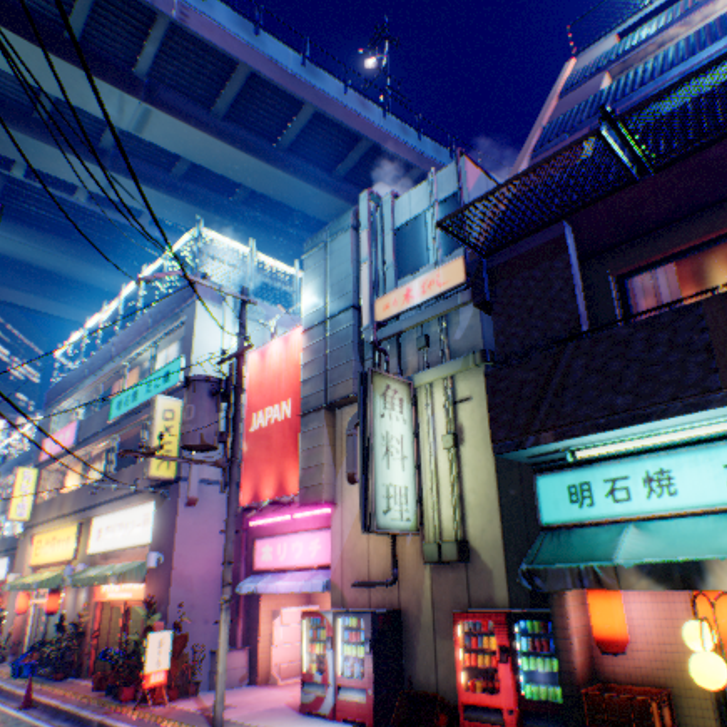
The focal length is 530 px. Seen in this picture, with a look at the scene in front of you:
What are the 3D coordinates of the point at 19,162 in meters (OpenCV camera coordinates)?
(-18.18, -10.57, 30.51)

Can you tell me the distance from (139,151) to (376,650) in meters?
28.4

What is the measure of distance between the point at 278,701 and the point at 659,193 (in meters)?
13.3

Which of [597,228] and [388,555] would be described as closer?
[597,228]

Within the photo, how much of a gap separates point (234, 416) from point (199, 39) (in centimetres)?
1893

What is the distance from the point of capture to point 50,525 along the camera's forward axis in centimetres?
2378

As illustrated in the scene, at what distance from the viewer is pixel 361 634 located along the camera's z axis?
35.2 feet

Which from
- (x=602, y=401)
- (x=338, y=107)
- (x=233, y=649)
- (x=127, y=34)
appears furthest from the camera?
(x=338, y=107)

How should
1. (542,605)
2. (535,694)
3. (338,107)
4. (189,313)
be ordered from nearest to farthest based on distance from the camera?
(535,694)
(542,605)
(189,313)
(338,107)

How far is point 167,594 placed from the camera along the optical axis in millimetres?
14886

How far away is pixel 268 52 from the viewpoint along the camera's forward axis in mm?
26074

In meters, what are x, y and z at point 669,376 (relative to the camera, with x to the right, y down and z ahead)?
(3.40, 0.15, 5.70)

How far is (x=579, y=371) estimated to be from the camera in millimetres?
6504

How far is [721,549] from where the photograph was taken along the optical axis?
5.36 metres

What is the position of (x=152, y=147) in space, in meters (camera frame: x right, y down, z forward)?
(-10.96, -11.26, 29.73)

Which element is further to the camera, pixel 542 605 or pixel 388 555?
pixel 388 555

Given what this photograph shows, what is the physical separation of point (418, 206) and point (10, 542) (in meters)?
38.8

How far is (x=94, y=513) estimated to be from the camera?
66.9 ft

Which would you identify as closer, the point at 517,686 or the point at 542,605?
the point at 517,686

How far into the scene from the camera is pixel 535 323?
7298 mm

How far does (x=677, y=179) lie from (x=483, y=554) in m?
7.10

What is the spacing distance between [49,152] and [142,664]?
24.7 m

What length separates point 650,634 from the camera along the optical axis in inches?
262
